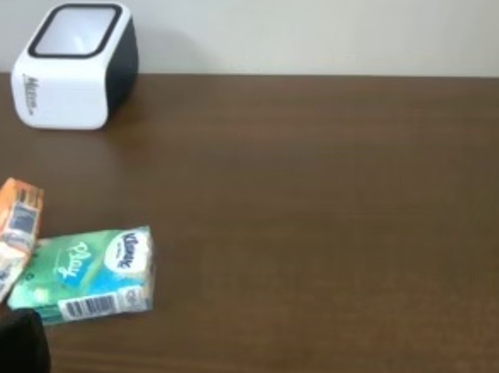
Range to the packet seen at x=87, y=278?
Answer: about 12.3 in
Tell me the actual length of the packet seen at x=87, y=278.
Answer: about 2.9 in
